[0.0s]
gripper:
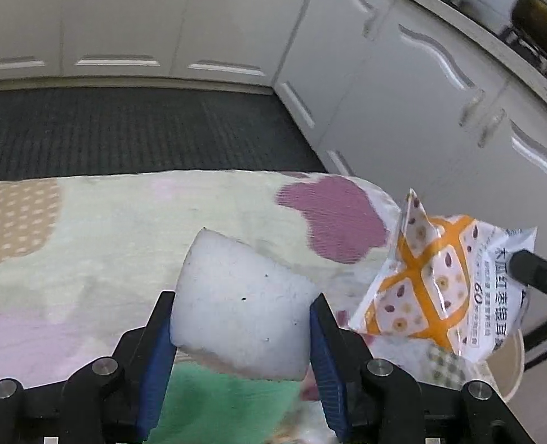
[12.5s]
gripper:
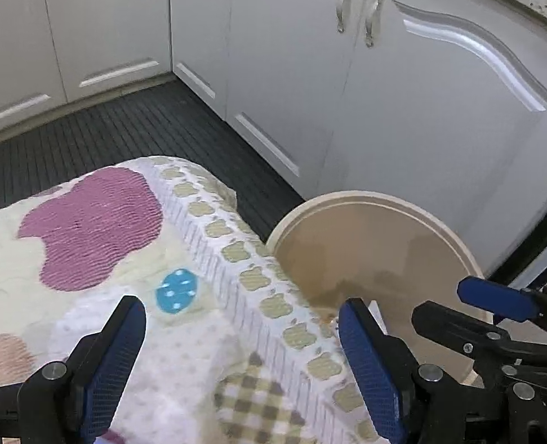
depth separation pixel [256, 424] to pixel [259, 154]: 85.4 cm
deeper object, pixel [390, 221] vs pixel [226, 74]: pixel [226, 74]
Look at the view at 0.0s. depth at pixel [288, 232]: 32.8 cm
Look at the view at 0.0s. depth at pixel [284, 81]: 142.9 cm
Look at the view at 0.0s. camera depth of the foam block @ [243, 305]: 10.6 cm
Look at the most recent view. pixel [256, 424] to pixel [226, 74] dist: 102.4 cm
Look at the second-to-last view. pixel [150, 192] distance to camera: 29.8 cm
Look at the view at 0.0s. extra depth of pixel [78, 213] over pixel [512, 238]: 6.7 cm
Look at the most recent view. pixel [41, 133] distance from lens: 108.8 cm
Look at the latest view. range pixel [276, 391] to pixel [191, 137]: 106.3 cm
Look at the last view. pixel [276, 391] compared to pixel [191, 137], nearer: pixel [276, 391]
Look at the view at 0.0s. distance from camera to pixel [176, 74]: 129.3 cm
